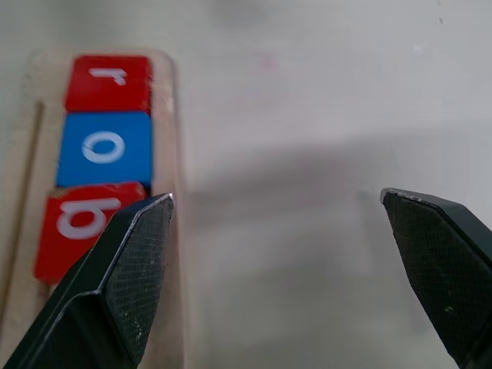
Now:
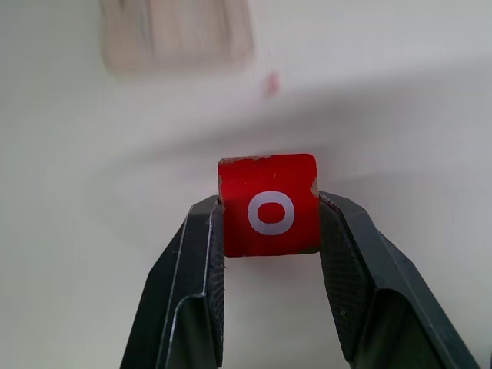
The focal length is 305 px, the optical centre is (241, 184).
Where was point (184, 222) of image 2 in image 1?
on the gripper
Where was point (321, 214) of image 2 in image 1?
on the gripper
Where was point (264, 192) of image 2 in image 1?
moved
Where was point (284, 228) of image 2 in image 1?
moved
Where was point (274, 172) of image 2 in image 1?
moved
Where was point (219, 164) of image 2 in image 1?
moved
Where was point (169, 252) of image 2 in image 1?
on the gripper
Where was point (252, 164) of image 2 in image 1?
moved
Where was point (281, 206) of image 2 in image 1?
moved
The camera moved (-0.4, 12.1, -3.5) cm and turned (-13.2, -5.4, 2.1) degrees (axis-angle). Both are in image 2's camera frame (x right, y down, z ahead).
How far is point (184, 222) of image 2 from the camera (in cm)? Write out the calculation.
In image 1: it moves with the camera, so can't triangulate
Estimated depth ≈ 7.9 cm
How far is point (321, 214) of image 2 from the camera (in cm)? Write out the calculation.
In image 1: it moves with the camera, so can't triangulate
Estimated depth ≈ 9.1 cm
